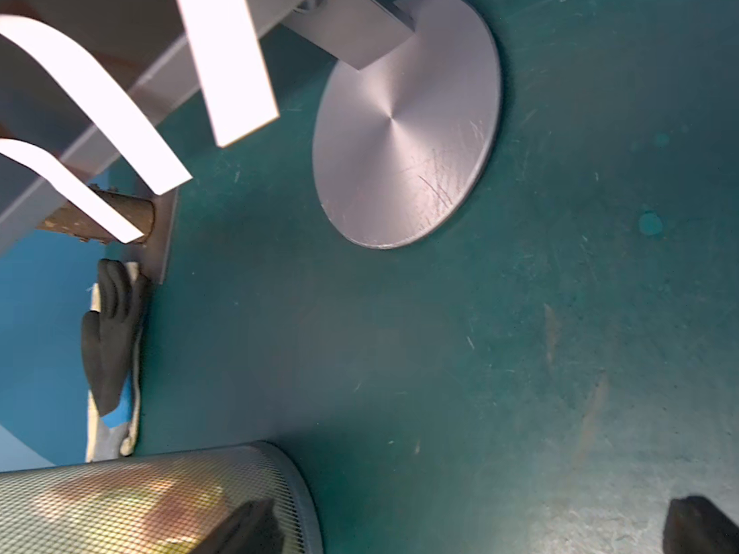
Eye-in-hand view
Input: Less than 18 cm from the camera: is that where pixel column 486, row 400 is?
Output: Nope.
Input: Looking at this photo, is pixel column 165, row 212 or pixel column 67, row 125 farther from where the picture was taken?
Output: Pixel column 165, row 212 is further.
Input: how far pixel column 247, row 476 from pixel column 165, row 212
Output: Around 39.5 cm, point to point.
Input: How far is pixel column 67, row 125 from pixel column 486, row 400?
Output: 26.8 cm or so.
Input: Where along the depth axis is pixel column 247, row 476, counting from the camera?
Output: Roughly 39.9 cm from the viewpoint.
